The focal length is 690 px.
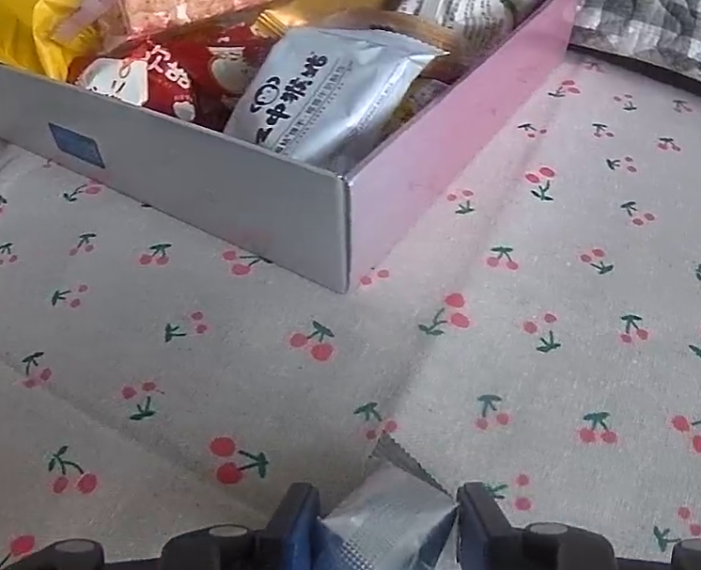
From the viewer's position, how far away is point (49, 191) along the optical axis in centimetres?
26.2

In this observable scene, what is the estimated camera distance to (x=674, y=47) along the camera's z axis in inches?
11.56

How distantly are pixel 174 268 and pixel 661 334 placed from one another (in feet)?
0.520

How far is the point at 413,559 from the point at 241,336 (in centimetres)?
10.2

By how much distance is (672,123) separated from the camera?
0.291 m

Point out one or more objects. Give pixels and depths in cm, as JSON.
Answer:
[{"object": "small silver foil packet", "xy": [383, 552], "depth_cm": 12.1}]

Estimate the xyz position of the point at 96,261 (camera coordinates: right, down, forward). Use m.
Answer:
(-0.088, -0.009, 0.232)

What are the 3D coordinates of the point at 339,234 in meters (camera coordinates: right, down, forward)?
(-0.003, -0.014, 0.201)

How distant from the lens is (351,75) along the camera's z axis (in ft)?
0.726

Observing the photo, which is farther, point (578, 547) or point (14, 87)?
point (14, 87)

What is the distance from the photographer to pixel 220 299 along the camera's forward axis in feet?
0.714

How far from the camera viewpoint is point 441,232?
237 millimetres

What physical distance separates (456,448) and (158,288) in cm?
10.9

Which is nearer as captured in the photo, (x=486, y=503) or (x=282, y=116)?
(x=486, y=503)

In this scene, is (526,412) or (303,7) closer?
(526,412)

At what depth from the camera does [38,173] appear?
0.894ft

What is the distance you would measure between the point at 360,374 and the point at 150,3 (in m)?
0.155

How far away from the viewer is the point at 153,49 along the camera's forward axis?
0.855 ft
